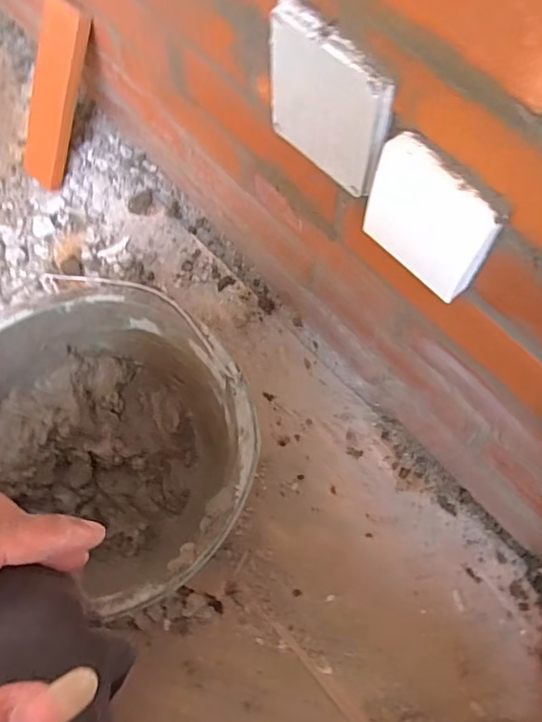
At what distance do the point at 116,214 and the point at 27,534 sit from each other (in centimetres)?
63.1

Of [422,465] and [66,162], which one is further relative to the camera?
[66,162]

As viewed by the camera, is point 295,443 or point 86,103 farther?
point 86,103

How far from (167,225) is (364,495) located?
446mm

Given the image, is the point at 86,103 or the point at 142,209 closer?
the point at 142,209

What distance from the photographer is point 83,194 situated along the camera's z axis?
765 mm

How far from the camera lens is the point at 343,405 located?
639 mm

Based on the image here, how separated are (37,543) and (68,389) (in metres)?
0.358

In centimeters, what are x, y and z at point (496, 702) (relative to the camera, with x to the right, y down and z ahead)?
(22.0, 33.2, 51.4)

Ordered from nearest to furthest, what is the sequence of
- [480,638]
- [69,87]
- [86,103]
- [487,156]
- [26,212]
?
1. [487,156]
2. [480,638]
3. [69,87]
4. [26,212]
5. [86,103]

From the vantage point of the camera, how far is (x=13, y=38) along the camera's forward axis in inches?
35.71

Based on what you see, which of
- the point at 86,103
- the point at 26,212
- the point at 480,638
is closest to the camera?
the point at 480,638

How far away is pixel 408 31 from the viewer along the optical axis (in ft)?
0.970

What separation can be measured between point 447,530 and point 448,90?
1.490 feet

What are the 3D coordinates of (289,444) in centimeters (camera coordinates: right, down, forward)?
(2.1, 9.8, 62.5)

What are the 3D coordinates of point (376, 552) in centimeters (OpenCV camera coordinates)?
(11.4, 20.8, 57.7)

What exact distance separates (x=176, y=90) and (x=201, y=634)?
0.566m

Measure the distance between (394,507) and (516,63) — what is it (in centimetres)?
46.0

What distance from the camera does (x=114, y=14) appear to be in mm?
600

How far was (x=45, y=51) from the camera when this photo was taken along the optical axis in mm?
665

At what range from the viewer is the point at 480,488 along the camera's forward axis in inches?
22.54

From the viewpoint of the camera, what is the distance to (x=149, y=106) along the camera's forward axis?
0.678 meters

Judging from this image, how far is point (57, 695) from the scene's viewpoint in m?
0.166
